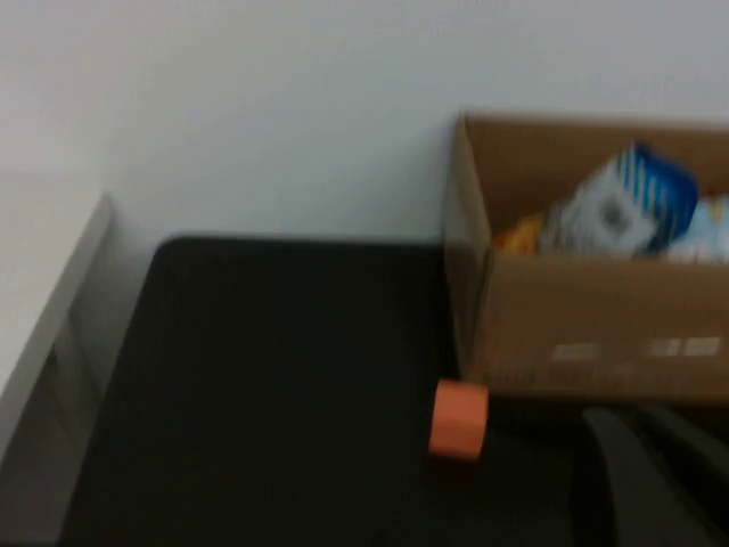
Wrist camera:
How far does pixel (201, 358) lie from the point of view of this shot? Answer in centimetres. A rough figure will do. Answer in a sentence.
Looking through the camera, pixel (201, 358) is about 55 centimetres away.
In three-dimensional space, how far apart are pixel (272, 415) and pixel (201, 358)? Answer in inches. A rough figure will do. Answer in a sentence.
The actual distance between pixel (272, 415) and pixel (201, 358) is close to 3 inches.
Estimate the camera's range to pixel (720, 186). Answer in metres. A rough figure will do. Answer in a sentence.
Pixel (720, 186) appears at a camera distance of 0.65 metres.
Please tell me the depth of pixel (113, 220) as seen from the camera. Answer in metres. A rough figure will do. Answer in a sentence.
Relative to the camera, pixel (113, 220) sits at a depth of 0.67 metres.
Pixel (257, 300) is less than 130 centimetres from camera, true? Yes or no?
yes
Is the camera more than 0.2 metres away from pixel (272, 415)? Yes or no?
yes
